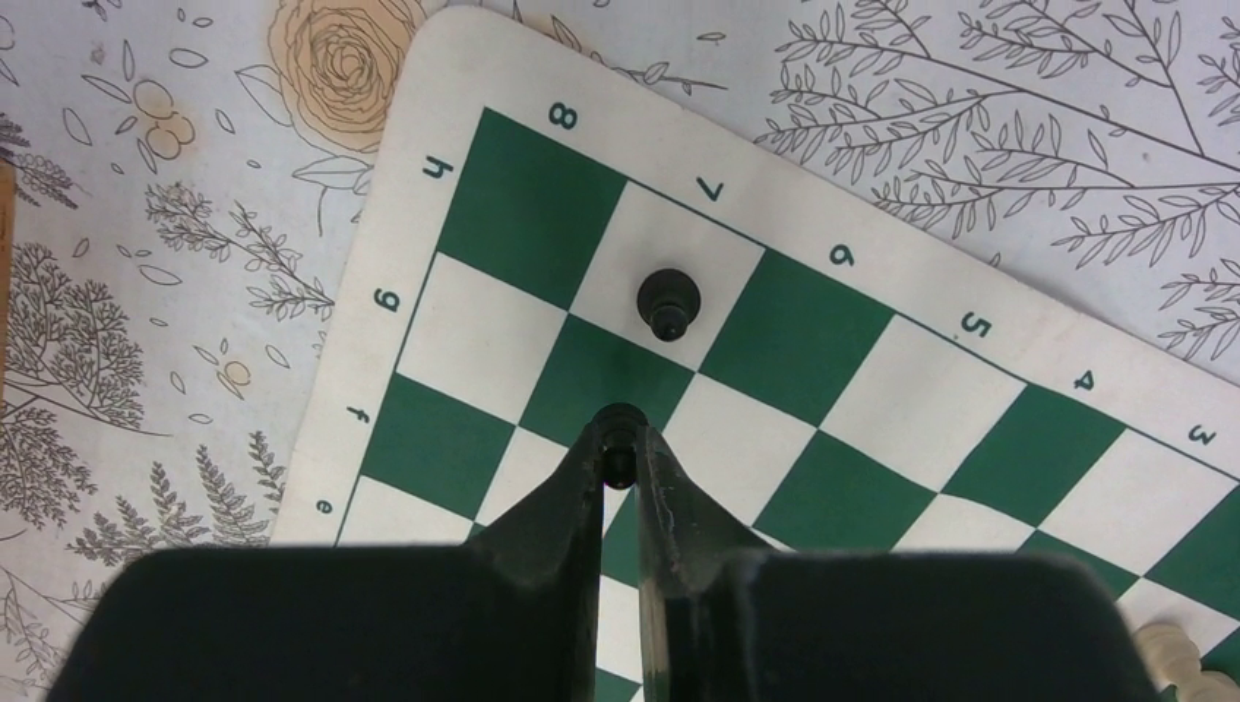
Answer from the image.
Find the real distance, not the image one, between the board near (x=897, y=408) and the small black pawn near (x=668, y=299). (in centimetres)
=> 6.9 centimetres.
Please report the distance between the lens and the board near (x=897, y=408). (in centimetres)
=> 16.7 centimetres.
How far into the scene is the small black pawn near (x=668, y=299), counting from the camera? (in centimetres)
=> 15.4 centimetres.
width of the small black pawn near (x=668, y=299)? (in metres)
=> 0.015 metres.
